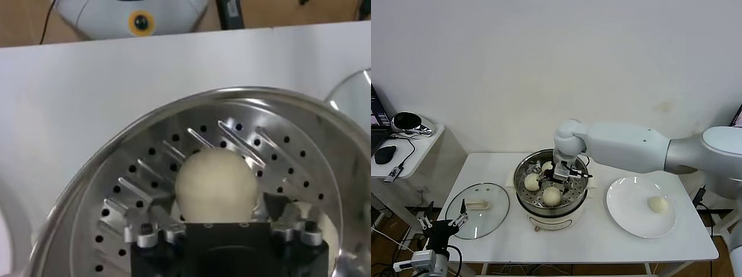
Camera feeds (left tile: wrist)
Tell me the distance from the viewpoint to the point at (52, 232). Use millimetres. 176 millimetres
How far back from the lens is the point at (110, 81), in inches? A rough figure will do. 14 inches
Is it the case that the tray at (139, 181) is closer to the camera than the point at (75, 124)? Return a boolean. true
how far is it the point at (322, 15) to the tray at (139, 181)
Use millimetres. 1451 millimetres
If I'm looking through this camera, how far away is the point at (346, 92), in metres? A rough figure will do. 0.43 metres
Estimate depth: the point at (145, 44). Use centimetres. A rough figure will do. 37 centimetres
